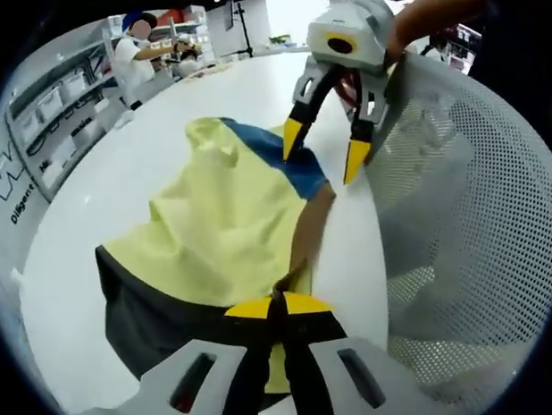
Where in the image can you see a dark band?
[147, 316]

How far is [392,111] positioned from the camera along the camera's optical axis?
19.8 centimetres

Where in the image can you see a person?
(133,57)

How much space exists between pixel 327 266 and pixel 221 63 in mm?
2004

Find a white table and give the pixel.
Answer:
(103,200)

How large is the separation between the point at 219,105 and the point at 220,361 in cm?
54.5

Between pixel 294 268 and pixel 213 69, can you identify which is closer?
pixel 294 268

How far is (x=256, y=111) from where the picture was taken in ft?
1.222

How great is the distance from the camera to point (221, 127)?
0.269 m

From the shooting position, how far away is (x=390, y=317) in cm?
11.2

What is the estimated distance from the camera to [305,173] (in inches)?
8.43

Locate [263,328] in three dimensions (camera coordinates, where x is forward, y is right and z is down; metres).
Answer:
(0.069, -0.006, 0.052)

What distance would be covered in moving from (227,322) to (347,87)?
25.9 cm

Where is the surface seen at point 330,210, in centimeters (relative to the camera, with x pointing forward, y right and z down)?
(18.6, 5.5, 0.3)

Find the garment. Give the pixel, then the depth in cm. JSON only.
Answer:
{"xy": [229, 226], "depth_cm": 17.7}

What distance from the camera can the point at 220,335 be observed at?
0.061 meters

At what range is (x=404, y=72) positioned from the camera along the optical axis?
0.150 m

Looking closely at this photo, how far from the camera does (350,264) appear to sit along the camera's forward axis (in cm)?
14.8

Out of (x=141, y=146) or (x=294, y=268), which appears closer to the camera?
(x=294, y=268)

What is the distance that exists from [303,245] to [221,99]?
1.704 feet

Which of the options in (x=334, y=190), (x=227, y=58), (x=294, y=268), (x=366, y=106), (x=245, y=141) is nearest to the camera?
(x=294, y=268)
